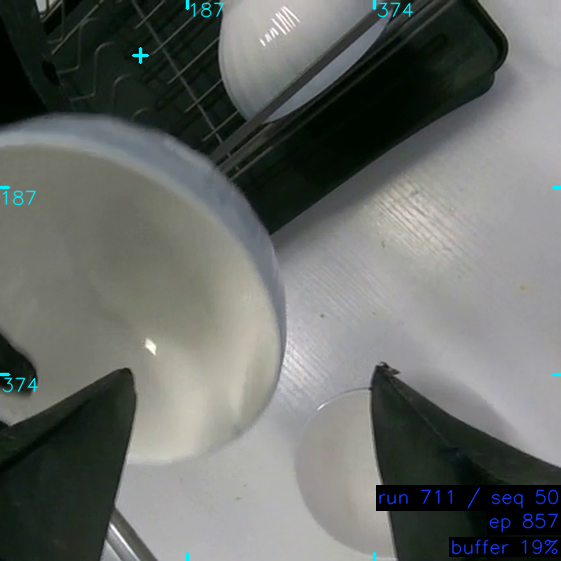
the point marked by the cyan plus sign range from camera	44.0 centimetres
